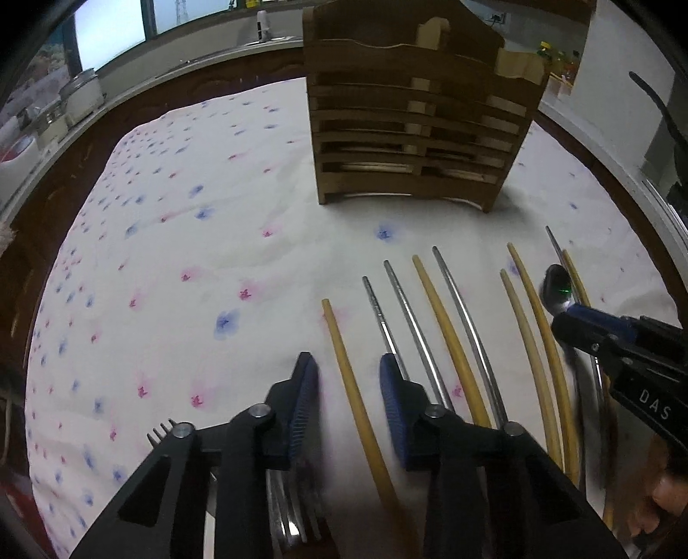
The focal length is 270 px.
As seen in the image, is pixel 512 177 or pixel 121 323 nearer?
pixel 121 323

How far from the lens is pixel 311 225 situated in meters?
0.19

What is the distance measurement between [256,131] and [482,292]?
30.5 centimetres

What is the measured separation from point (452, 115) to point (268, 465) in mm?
208

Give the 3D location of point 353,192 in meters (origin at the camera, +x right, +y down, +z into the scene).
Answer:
(0.004, -0.079, 0.200)

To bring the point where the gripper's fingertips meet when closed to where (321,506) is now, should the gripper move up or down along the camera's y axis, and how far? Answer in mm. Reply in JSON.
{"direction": "down", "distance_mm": 73}

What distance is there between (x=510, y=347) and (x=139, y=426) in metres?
0.24

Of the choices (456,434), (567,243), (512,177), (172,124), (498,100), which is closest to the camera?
(456,434)

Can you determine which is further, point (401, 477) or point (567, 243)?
point (567, 243)

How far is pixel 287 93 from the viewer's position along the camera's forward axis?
12.92 inches

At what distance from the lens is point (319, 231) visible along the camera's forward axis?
0.19m

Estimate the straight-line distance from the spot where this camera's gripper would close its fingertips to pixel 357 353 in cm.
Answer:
1.4

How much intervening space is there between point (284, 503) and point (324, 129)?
0.22m

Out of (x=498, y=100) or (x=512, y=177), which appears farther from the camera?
(x=512, y=177)

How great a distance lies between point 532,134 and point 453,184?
0.30 metres

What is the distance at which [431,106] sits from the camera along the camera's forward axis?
0.13 m

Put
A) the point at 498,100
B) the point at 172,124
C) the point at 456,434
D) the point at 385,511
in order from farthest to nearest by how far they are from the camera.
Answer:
the point at 172,124 > the point at 498,100 > the point at 385,511 > the point at 456,434

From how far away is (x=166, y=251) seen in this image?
0.18 m

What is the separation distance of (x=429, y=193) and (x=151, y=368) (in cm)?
24.3

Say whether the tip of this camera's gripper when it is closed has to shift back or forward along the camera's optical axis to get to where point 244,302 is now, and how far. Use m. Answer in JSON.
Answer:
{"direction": "forward", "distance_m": 0.027}

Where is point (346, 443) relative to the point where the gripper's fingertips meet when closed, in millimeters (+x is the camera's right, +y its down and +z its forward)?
(-1, 42, -12)

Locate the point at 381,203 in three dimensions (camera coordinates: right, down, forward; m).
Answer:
(0.027, -0.071, 0.203)

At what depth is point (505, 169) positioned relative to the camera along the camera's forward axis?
0.17 meters

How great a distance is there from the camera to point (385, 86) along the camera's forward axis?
12.4 cm

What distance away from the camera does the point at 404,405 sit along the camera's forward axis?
0.272ft

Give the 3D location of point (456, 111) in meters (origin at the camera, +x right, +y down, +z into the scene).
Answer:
(0.073, -0.121, 0.136)

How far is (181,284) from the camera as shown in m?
0.16
